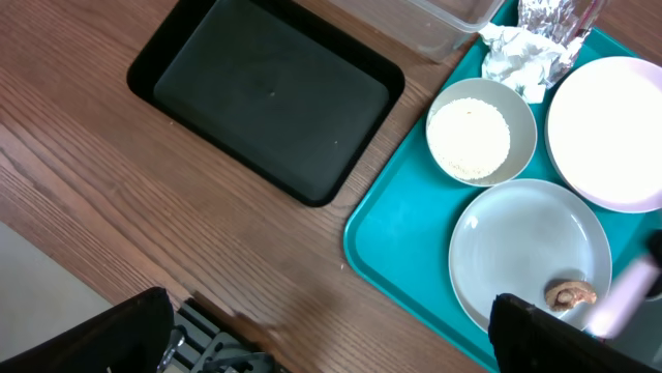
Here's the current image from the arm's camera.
width of the small brown food scrap in scene: 28 mm
the small brown food scrap size along longest axis: 51 mm
